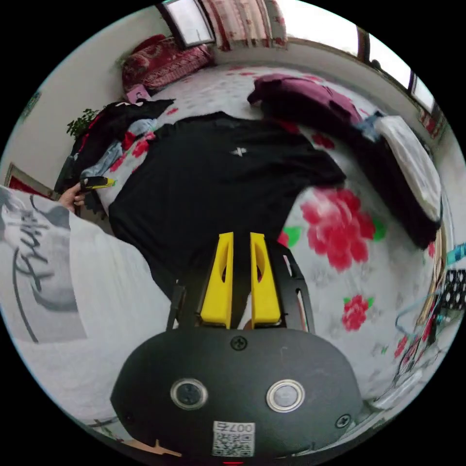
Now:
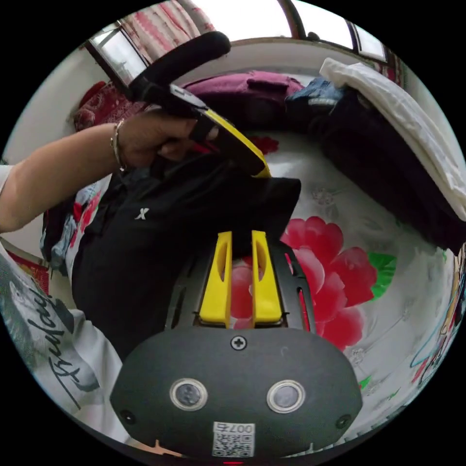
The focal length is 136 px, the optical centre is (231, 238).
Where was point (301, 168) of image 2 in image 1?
[345, 164]
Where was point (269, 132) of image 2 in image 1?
[329, 135]
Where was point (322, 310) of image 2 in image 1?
[348, 233]
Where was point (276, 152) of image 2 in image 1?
[333, 150]
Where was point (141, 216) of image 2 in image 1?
[238, 153]
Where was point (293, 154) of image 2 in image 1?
[342, 155]
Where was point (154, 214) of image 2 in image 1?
[252, 155]
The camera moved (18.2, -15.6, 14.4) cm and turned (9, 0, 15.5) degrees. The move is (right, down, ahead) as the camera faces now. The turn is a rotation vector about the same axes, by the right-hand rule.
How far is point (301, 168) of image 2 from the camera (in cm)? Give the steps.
Same point in image 1: (345, 164)
Lens distortion: too large to triangulate
Estimated depth ≈ 24.5 cm
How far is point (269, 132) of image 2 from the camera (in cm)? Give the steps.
Same point in image 1: (329, 135)
Lens distortion: too large to triangulate
Estimated depth ≈ 30.8 cm
